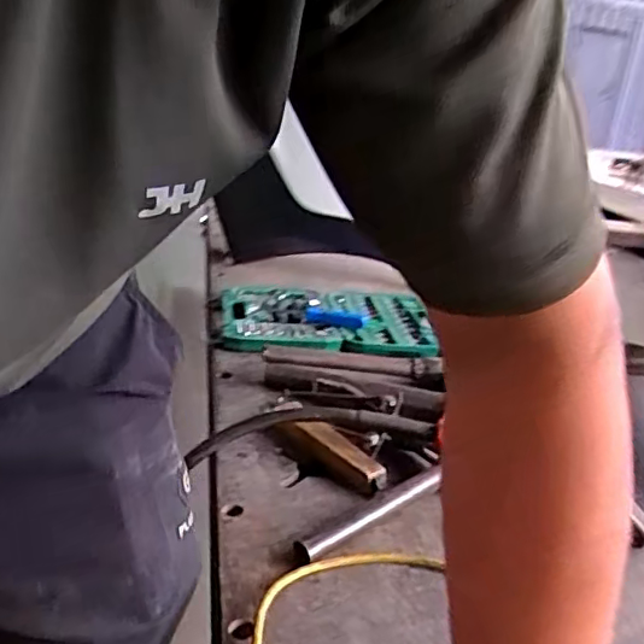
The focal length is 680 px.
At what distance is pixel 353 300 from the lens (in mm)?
1358

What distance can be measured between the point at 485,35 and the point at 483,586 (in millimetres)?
244

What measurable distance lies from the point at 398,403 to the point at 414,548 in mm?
241

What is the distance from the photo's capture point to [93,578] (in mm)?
500

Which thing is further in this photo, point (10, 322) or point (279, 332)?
point (279, 332)

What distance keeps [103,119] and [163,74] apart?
0.083ft

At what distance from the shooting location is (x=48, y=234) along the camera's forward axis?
244 mm

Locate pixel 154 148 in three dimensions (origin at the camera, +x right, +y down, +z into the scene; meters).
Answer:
(-0.058, -0.060, 0.237)

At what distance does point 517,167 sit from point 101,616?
0.450 meters

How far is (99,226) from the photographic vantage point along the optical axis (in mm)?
250

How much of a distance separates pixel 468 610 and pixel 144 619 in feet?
1.015

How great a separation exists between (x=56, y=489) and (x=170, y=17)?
358 millimetres

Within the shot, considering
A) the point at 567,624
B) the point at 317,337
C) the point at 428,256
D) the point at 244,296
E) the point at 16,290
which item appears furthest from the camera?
the point at 244,296

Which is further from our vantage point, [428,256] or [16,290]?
[428,256]

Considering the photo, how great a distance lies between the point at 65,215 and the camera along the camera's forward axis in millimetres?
242

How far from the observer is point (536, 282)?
28.9 cm

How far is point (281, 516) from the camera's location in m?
0.745

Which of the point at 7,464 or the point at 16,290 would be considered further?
the point at 7,464

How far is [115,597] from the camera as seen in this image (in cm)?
51.6

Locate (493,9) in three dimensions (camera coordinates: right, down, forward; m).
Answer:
(0.062, -0.113, 0.247)

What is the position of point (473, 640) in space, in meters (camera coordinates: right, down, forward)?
(0.073, 0.155, 0.332)

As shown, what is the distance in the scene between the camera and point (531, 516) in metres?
0.310

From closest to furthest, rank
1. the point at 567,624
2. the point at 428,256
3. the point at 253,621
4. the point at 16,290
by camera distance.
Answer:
the point at 16,290, the point at 428,256, the point at 567,624, the point at 253,621
